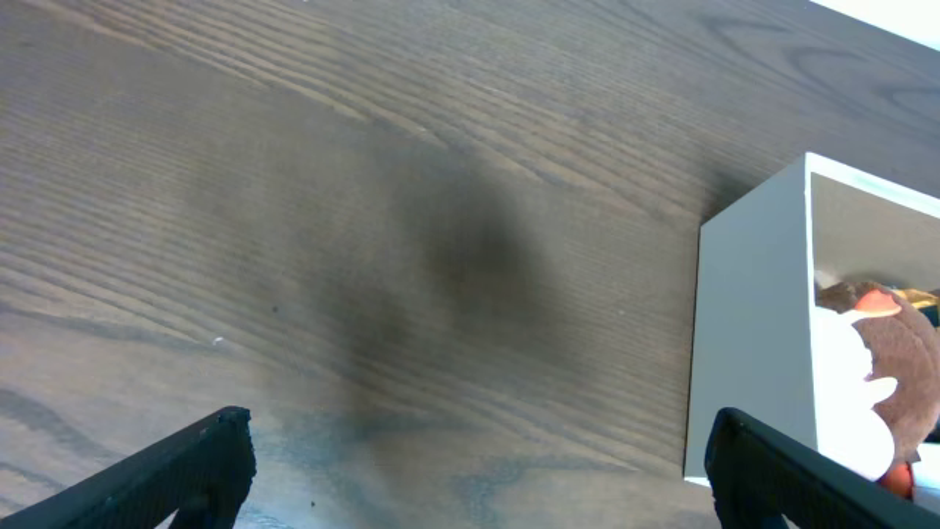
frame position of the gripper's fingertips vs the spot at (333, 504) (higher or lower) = Higher.
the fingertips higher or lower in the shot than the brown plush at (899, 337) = Lower.
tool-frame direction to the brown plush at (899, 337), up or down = Down.
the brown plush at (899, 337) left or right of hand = Right.
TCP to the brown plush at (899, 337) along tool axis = 141mm.
